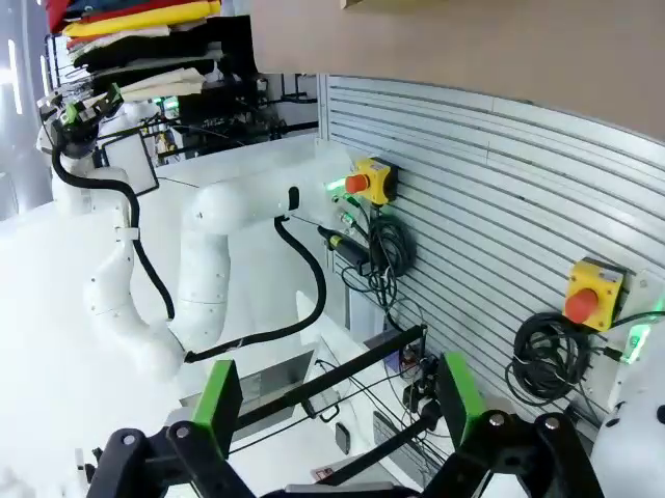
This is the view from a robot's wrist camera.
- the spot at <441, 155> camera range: 64.9 cm
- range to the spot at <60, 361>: 117.3 cm
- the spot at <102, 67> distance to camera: 141.6 cm
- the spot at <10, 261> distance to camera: 94.4 cm
